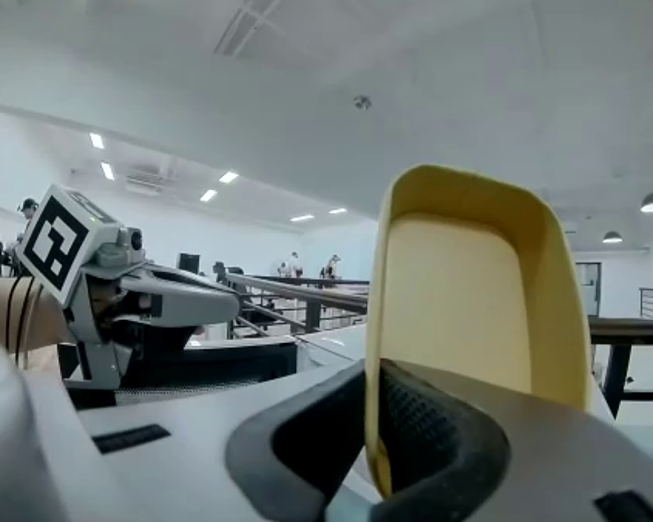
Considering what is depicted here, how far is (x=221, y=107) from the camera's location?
7.158 feet

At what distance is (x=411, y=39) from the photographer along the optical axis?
1724 mm

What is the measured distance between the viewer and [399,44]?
182.0 cm

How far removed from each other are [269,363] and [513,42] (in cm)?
327.5

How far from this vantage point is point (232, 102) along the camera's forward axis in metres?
2.23

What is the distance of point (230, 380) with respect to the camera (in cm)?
34.2

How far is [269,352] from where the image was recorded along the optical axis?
1.192 feet

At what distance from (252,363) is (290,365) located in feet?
0.21

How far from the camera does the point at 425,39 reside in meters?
1.68

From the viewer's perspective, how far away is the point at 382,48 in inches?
75.63

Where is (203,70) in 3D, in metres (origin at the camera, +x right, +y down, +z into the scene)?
(-1.402, -1.922, 1.956)

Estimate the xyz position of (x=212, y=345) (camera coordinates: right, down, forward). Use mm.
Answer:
(-166, 120, 325)

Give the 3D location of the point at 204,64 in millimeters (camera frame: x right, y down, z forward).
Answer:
(-1401, -1996, 1940)

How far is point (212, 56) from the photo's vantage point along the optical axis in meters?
1.95
